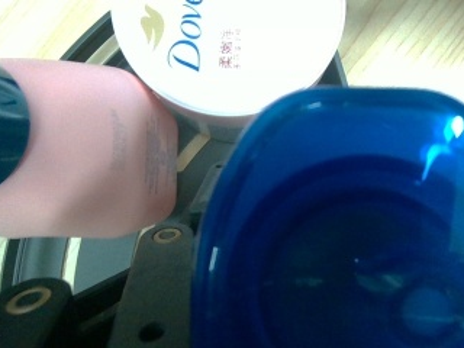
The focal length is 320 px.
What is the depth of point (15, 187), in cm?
8.6
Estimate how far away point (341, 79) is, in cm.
16.3
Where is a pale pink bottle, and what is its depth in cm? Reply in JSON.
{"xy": [89, 186], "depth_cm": 10.3}
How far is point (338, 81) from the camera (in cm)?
16.6
